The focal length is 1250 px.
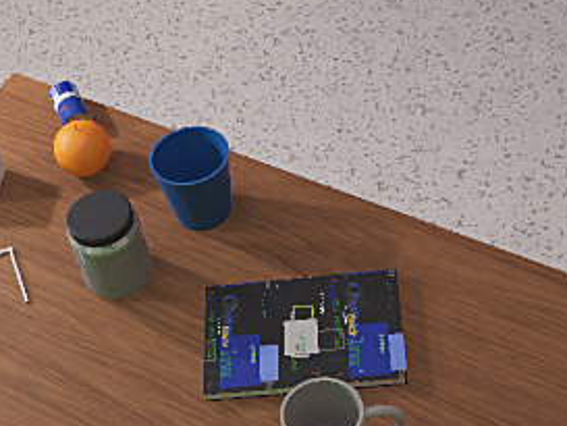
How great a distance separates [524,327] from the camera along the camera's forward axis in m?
1.194

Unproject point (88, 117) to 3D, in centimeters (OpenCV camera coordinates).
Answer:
(-22.5, -11.0, 144.2)

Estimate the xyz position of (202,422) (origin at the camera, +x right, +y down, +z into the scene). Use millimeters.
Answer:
(-76, 198, 1166)

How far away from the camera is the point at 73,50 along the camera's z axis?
275.5 cm

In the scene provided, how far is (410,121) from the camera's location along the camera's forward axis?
2.474 m

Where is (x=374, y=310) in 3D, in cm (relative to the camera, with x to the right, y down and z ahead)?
(8.9, 9.5, 121.4)

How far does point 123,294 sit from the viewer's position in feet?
4.172

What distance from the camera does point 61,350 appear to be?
1.246 meters

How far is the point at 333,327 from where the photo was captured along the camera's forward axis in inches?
47.53

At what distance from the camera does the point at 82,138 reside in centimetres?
136.7

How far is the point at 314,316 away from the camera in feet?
3.998

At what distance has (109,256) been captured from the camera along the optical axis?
1227 mm
